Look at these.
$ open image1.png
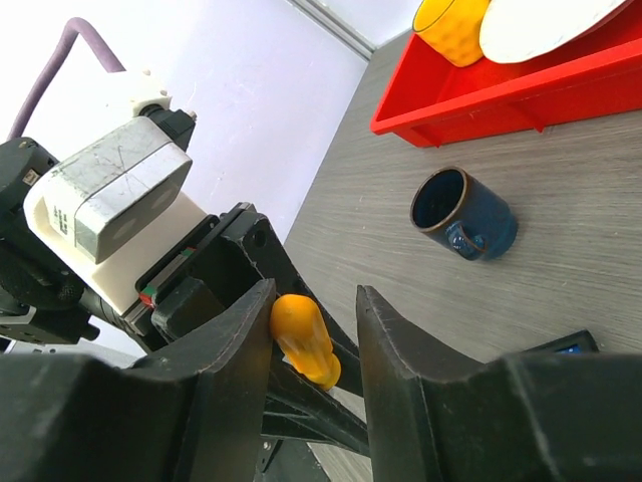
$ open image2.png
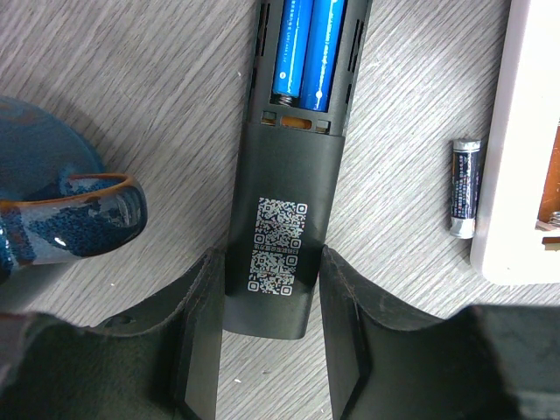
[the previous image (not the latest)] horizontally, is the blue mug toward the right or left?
right

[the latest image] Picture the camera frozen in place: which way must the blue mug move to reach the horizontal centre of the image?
right

